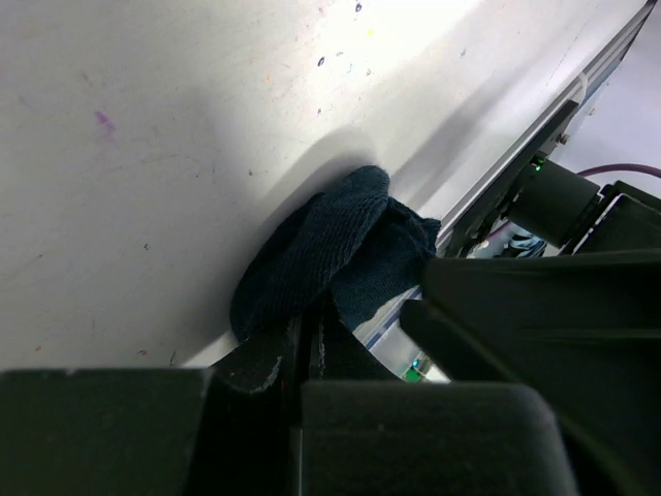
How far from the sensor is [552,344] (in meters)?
0.118

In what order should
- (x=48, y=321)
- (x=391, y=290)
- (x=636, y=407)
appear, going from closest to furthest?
(x=48, y=321)
(x=636, y=407)
(x=391, y=290)

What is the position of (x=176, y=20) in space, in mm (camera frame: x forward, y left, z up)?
(63, 24, 36)

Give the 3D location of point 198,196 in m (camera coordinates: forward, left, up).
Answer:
(0.090, 0.029, 0.012)

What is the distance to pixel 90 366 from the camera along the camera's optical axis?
0.094m

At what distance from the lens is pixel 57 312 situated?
78 mm

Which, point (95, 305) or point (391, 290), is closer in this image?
point (95, 305)

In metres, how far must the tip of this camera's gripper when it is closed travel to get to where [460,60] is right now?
0.105

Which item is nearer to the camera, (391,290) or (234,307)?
(234,307)

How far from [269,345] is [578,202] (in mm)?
326

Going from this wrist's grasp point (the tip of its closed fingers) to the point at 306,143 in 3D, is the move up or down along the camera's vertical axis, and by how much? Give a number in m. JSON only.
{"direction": "up", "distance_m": 0.046}

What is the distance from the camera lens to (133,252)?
0.277ft

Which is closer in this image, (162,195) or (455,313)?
(162,195)

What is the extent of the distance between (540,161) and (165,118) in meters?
0.350

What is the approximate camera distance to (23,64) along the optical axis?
5.2 cm

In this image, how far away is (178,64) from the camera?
6.8cm

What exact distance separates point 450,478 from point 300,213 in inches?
3.98

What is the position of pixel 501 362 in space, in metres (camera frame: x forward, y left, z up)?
(0.119, -0.051, -0.033)

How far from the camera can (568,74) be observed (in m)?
0.325

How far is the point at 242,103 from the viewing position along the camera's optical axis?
8.4cm

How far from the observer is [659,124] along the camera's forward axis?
52.0 centimetres

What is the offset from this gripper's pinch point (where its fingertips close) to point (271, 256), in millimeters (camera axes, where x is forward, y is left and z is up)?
(-27, 12, 16)

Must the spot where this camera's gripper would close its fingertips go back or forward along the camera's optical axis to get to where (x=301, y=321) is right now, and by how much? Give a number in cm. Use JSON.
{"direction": "back", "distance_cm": 4.0}

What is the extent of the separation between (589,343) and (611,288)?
0.062ft

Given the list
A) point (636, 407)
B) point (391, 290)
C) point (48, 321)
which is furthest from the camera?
point (391, 290)

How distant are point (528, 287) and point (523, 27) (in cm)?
12.8

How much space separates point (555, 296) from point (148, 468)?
12.6cm
